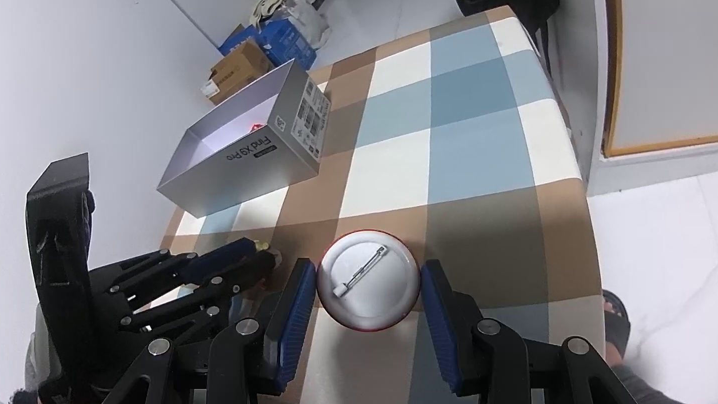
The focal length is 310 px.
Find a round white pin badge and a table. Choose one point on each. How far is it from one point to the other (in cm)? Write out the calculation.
Round white pin badge: at (369, 281), depth ≈ 11.7 cm
Table: at (461, 150), depth ≈ 18.6 cm
Gap across the image ≈ 8.3 cm
Depth gap = 18.6 − 11.7 = 6.9 cm
Total distance = √(gap across the image² + depth gap²) = √(8.3² + 6.9²) = 10.8 cm
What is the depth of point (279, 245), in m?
0.22
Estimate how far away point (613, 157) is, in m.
0.40
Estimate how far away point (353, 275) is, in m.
0.12
